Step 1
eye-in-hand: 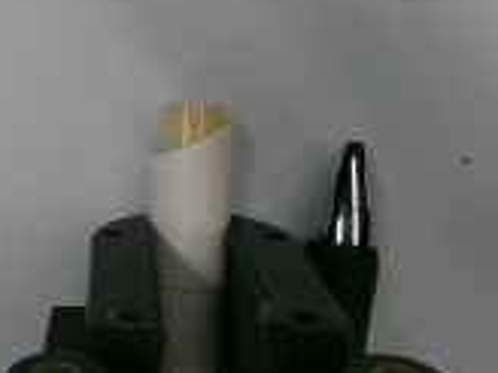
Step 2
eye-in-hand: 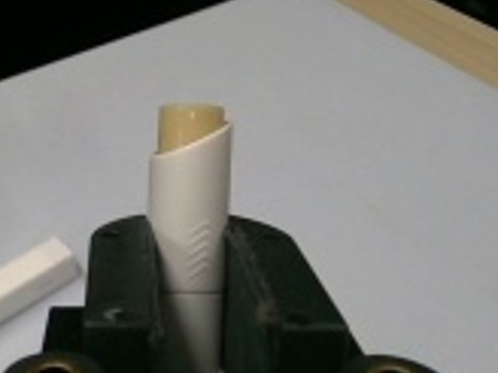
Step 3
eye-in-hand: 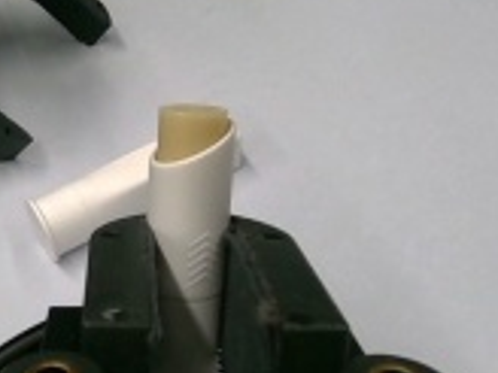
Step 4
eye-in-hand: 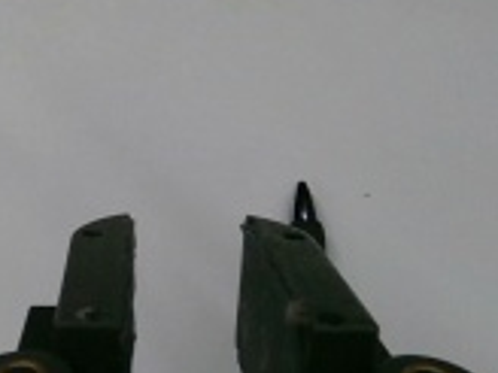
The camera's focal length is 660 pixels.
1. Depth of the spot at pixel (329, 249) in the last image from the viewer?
Around 212 millimeters
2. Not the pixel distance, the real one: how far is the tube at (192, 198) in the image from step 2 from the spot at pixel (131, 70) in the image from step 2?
Around 424 millimeters
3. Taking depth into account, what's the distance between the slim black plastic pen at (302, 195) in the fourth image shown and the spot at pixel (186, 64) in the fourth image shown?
Around 72 millimeters
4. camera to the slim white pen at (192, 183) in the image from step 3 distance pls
Around 91 millimeters
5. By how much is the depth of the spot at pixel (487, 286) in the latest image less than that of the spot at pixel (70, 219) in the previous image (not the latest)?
32 millimeters
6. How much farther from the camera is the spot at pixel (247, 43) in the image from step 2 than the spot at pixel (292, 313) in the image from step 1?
454 millimeters
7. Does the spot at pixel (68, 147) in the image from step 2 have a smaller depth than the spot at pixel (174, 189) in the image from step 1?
No
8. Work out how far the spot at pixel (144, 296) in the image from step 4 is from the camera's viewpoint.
Around 198 millimeters
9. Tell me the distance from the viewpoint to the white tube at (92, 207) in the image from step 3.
Around 245 millimeters
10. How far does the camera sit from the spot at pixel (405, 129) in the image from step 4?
Around 241 millimeters
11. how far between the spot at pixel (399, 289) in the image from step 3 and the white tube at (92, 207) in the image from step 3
Around 114 millimeters
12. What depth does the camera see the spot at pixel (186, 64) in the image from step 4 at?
Around 250 millimeters
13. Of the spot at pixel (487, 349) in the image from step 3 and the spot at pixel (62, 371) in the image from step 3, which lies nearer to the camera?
The spot at pixel (62, 371) in the image from step 3
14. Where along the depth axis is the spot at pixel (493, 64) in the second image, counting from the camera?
Around 546 millimeters
